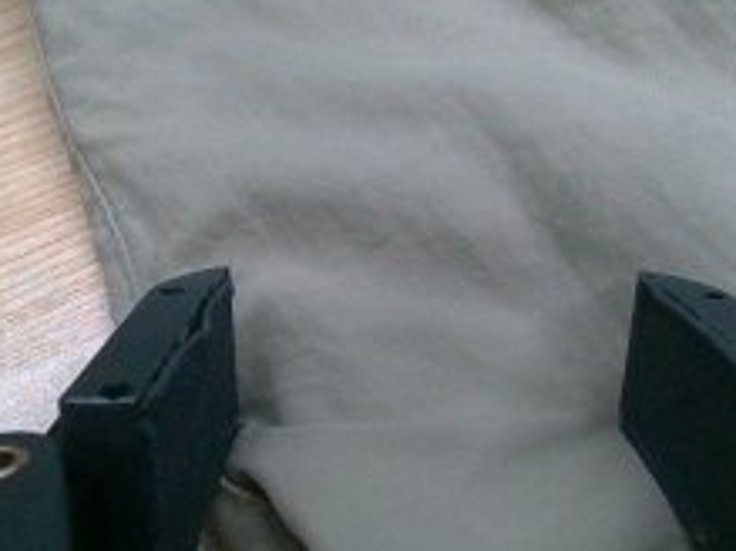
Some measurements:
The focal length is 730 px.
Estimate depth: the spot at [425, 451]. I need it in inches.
approx. 3.6 inches
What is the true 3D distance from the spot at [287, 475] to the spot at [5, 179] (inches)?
approx. 3.1 inches
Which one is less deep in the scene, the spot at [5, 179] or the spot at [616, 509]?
the spot at [616, 509]
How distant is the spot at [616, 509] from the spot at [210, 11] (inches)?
approx. 4.3 inches
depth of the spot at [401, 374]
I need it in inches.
approx. 3.8 inches
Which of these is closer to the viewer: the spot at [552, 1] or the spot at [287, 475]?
the spot at [287, 475]
